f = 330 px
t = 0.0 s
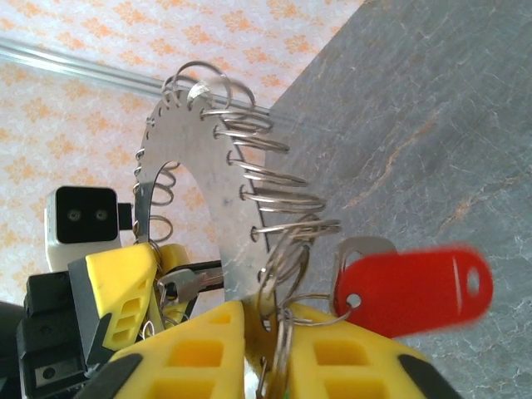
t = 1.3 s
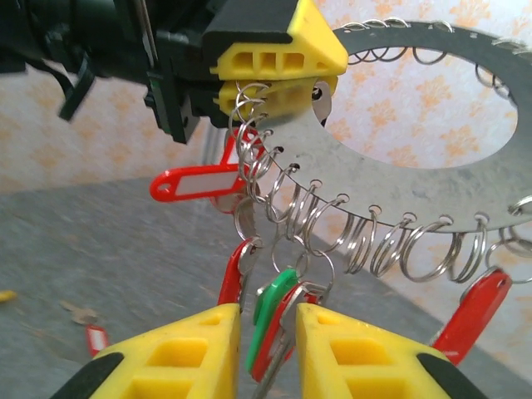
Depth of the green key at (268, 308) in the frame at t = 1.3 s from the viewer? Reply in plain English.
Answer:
The z-distance from the camera to the green key at (268, 308) in the frame at t = 1.3 s is 118 millimetres.
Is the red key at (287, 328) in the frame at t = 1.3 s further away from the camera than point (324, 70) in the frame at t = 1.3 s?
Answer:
No.
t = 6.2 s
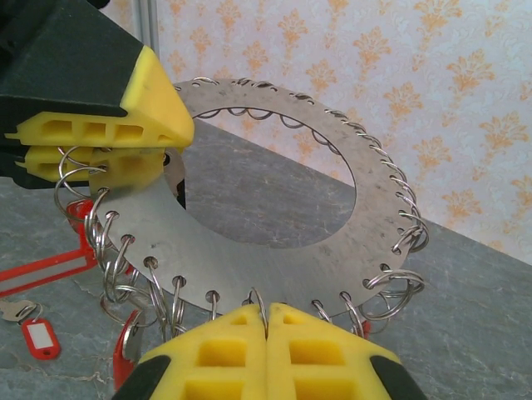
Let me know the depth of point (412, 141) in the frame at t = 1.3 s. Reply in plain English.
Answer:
From the lens, point (412, 141) in the frame at t = 1.3 s is about 579 millimetres away.
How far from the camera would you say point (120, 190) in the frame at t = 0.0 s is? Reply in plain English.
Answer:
The z-distance from the camera to point (120, 190) in the frame at t = 0.0 s is 751 millimetres.
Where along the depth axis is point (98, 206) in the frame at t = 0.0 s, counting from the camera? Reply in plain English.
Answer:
The depth of point (98, 206) in the frame at t = 0.0 s is 238 millimetres.
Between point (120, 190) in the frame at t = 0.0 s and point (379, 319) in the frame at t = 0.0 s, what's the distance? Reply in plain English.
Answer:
The estimated distance from point (379, 319) in the frame at t = 0.0 s to point (120, 190) in the frame at t = 0.0 s is 768 millimetres.
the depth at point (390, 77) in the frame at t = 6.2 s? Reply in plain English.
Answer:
Point (390, 77) in the frame at t = 6.2 s sits 496 millimetres from the camera.
